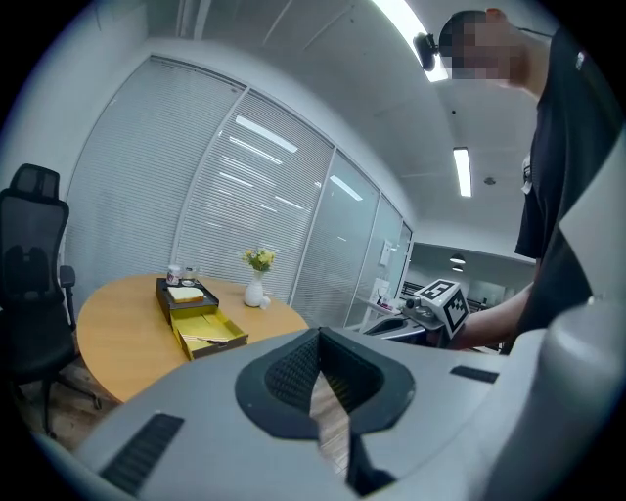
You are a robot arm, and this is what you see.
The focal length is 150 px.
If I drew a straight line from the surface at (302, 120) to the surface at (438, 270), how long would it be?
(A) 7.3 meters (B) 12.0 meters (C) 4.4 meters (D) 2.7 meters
C
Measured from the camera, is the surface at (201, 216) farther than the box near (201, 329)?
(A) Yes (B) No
A
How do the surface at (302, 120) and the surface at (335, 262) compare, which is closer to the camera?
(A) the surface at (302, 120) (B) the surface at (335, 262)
A
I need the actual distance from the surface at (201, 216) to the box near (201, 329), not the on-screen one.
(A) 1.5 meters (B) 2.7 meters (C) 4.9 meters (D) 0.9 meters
D
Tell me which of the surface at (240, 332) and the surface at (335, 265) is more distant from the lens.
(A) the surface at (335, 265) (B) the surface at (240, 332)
A
